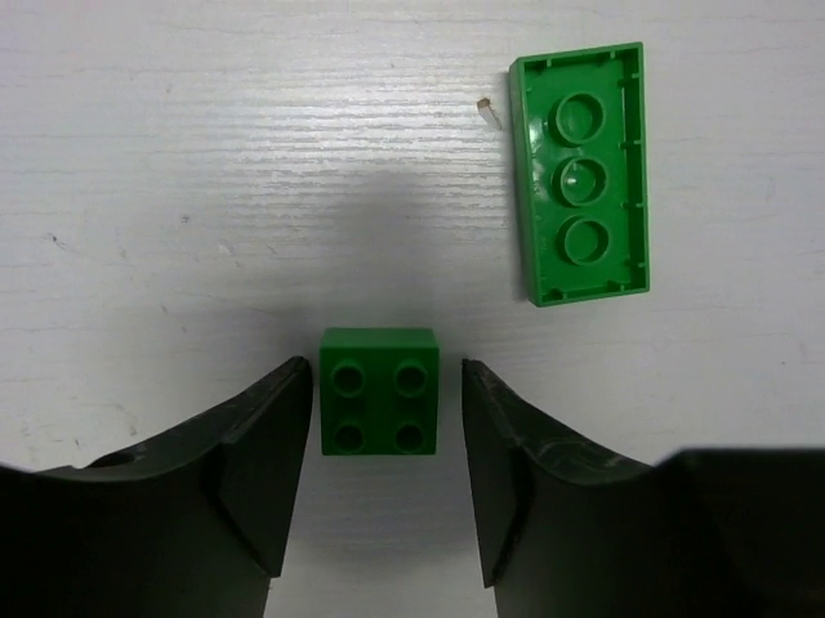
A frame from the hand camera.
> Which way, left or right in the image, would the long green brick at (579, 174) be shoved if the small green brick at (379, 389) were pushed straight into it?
right
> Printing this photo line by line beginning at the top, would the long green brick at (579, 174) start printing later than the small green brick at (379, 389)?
no
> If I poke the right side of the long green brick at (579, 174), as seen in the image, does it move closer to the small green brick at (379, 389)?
yes
